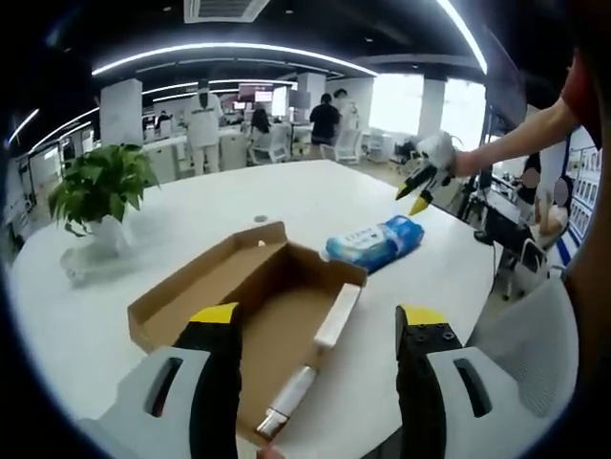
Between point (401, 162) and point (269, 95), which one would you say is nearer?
point (269, 95)

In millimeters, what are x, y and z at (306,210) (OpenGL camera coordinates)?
(-23, 34, -661)

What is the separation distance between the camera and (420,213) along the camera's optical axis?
2.348 ft

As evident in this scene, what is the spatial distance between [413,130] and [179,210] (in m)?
5.470

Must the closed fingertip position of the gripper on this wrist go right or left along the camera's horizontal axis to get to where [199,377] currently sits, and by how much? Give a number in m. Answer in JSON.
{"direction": "left", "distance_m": 0.032}

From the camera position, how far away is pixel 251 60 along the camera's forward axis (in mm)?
3967

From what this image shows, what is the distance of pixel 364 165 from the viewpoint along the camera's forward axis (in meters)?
4.294

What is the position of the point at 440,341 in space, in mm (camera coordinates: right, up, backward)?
(56, -53, -64)

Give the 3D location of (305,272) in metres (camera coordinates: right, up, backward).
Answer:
(-0.015, -0.094, -0.367)

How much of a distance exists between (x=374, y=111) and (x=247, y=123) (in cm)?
402.8

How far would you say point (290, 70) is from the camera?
5.300 m

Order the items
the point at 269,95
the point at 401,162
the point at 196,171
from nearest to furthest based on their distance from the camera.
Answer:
the point at 196,171, the point at 269,95, the point at 401,162

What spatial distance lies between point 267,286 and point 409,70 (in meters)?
6.068

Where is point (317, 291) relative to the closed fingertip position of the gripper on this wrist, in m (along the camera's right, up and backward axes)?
(0.009, -0.082, -0.246)

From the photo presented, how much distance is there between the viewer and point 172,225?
0.525 metres

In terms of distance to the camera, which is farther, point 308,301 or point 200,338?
point 308,301

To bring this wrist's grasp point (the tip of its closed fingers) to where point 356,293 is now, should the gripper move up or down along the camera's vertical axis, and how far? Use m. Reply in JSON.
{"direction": "down", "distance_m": 0.060}

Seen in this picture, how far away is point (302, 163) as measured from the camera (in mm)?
1213

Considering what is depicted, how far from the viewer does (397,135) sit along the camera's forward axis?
4.745m

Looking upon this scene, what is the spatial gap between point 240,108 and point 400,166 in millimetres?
4746

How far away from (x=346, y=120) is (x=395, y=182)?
1.447 m

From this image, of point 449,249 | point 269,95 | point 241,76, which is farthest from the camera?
point 241,76

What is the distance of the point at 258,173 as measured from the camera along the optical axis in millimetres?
989

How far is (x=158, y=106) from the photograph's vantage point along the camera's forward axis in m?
4.216

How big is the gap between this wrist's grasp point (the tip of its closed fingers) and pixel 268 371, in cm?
20.2

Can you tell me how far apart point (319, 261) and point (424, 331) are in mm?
273
